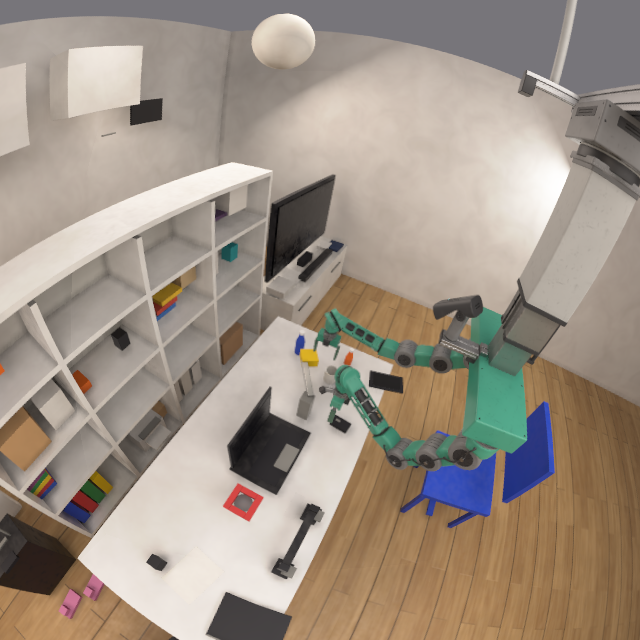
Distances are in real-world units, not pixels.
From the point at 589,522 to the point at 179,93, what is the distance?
6.140 meters

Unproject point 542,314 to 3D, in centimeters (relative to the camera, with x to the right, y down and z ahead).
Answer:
(60.4, -1.5, 71.5)

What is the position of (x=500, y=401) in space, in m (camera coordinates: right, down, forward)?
(0.520, 0.235, 0.792)

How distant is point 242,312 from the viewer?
2.473m

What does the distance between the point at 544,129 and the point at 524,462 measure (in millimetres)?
2991

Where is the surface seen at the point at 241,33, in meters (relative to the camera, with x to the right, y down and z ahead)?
(-0.959, -3.500, 2.668)

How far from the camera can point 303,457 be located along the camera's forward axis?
1.441m

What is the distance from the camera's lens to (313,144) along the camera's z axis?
129.59 inches

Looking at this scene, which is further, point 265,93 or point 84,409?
point 265,93

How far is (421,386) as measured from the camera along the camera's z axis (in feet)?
9.481

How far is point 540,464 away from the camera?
48.86 inches

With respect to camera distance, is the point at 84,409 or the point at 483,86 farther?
the point at 483,86

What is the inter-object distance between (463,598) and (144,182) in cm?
472.5

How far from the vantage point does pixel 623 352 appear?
2.892 metres

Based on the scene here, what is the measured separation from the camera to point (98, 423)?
1.282m

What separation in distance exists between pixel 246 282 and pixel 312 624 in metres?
2.612

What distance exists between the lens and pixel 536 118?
215.4 centimetres

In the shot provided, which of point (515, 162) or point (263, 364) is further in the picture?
point (515, 162)

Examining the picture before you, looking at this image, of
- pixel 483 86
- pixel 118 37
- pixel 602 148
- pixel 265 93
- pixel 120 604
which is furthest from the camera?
pixel 265 93

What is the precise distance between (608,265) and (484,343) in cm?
323.4

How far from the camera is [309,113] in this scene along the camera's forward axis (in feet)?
10.105

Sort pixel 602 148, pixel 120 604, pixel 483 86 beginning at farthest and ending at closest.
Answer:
1. pixel 483 86
2. pixel 120 604
3. pixel 602 148

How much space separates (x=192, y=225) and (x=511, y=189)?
3.022 m
